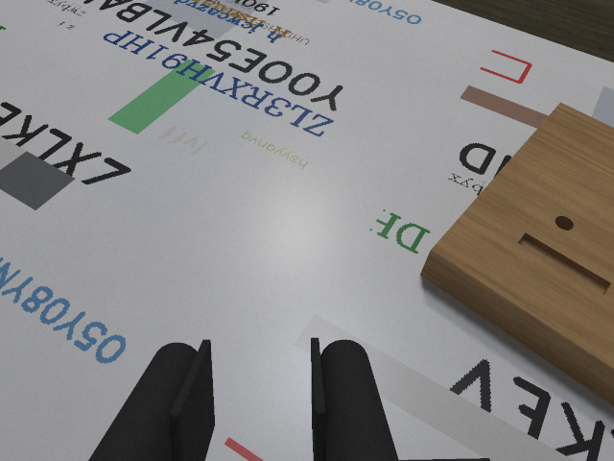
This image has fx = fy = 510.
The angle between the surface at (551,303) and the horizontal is 0°.
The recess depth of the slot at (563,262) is 0.4 centimeters.
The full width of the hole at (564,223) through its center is 0.9 centimeters.
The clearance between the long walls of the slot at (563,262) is 0.8 centimeters.
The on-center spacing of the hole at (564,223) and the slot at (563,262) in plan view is 2.5 centimeters.
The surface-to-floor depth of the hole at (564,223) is 0.8 centimeters.
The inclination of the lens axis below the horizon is 52°.
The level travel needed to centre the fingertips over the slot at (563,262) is 15.6 centimeters.
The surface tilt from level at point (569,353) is 90°.
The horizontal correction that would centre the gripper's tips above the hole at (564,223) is 17.6 centimeters.
